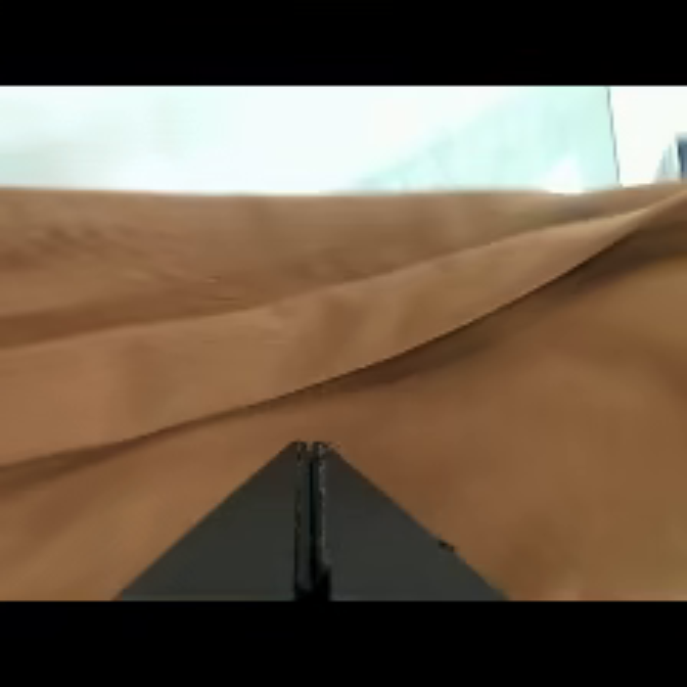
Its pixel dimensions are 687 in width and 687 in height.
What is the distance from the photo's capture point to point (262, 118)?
29.4 cm

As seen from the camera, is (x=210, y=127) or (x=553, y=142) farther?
(x=553, y=142)

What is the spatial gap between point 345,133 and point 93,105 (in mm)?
127

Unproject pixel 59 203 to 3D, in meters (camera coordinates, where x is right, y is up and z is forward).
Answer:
(-0.082, 0.048, 0.231)

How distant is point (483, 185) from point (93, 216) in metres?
0.25

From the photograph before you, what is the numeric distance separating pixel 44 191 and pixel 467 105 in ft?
0.86

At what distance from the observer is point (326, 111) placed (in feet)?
1.06

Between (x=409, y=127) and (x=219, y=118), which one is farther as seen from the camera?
(x=409, y=127)

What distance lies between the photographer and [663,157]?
64.9 cm

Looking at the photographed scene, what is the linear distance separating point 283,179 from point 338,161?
3.8cm

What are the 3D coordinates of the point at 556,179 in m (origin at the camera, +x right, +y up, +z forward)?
(0.159, 0.119, 0.496)

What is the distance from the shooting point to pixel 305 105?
31.3cm

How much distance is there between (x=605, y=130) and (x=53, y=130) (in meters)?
0.45

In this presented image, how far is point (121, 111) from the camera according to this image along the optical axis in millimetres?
247

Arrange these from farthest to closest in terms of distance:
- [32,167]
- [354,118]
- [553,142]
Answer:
[553,142], [354,118], [32,167]

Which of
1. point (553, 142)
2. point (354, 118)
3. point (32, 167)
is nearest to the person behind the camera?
point (32, 167)

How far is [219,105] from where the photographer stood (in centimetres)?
27.8

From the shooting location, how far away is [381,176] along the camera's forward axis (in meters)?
0.35

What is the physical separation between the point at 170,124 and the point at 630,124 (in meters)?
0.46

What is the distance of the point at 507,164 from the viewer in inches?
17.50

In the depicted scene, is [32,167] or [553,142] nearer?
[32,167]

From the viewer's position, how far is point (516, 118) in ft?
1.48

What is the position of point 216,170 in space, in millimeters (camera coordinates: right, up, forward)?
(-39, 70, 277)
